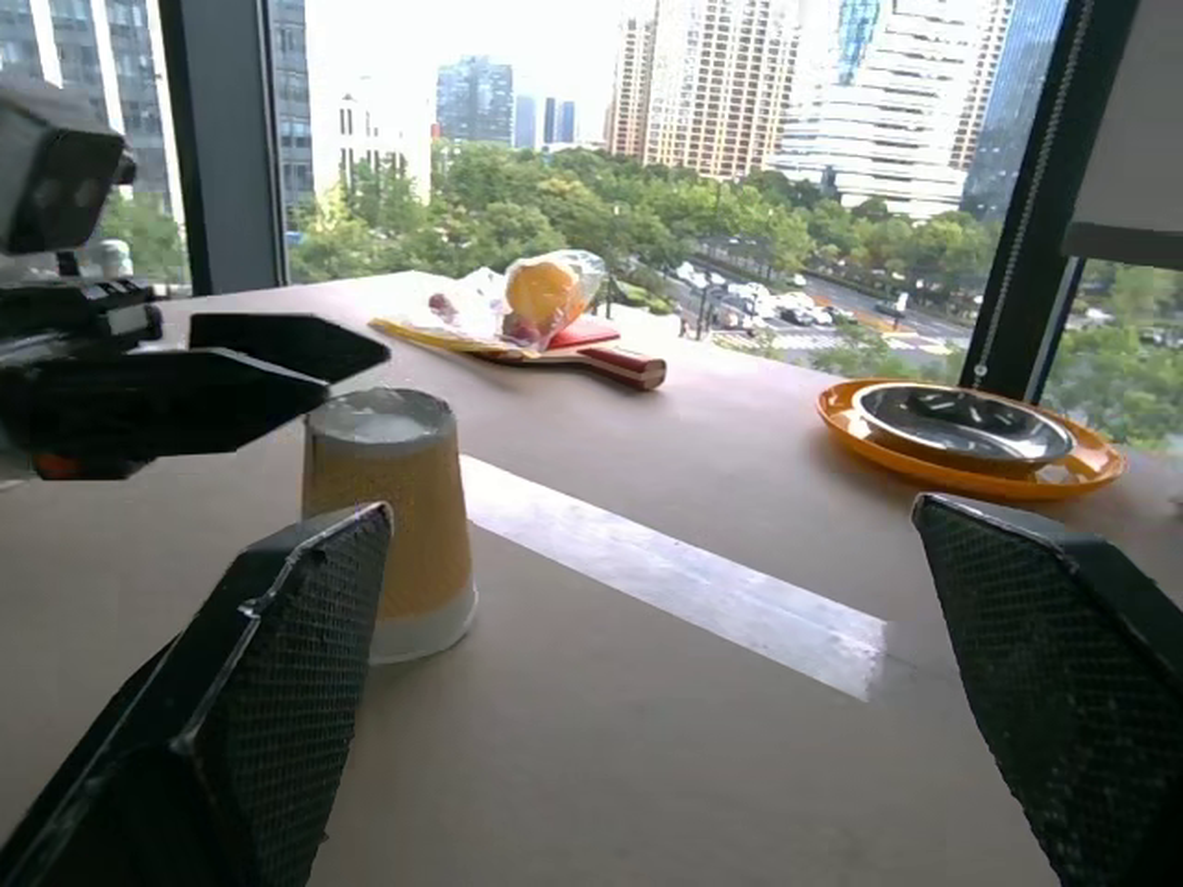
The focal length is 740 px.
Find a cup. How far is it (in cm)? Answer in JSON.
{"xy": [379, 444], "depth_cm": 25.2}
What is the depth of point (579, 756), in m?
0.24
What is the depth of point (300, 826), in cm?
7.2
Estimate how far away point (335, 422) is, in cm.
26.1
